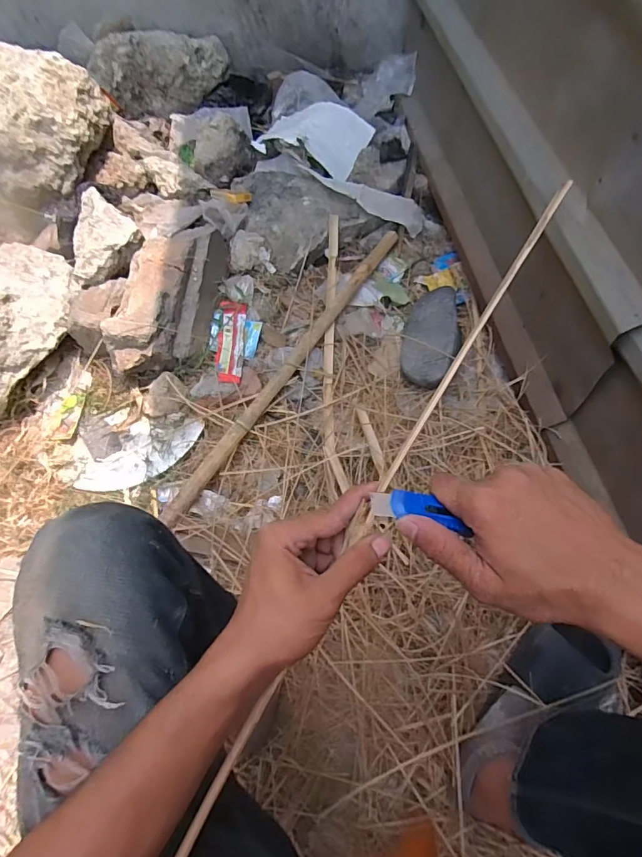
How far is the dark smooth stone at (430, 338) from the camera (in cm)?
94.4
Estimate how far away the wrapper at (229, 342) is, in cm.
97.9
